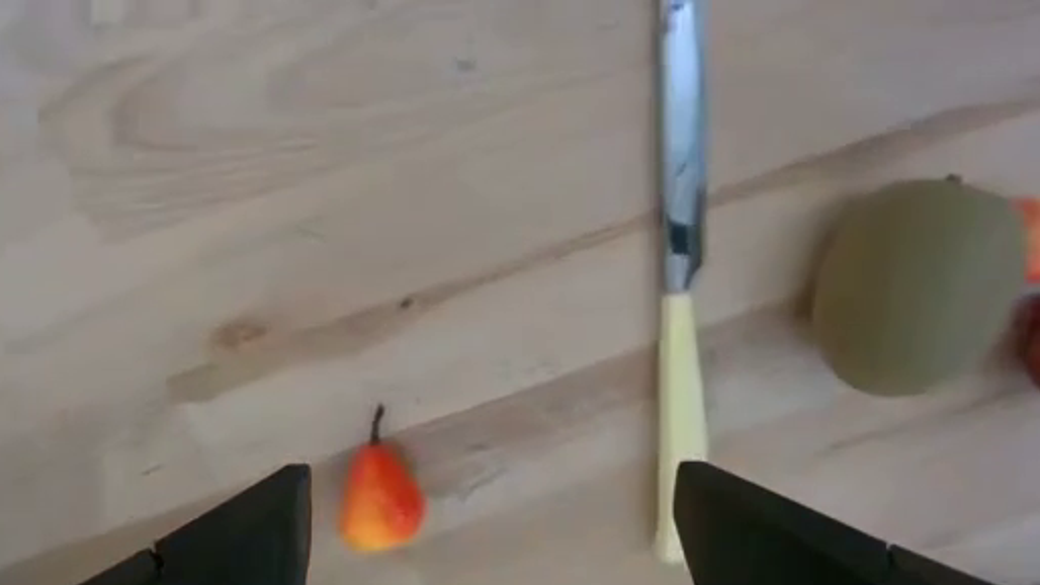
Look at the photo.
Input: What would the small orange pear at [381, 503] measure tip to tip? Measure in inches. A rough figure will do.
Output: That's around 2in.
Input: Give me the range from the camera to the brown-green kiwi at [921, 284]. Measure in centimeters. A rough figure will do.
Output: Its depth is about 20cm.
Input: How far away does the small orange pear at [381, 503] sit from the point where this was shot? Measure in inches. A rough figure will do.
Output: About 9in from the camera.
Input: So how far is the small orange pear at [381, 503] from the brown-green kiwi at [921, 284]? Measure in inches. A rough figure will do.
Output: 7in or so.
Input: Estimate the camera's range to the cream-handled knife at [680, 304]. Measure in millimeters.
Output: 229mm from the camera.
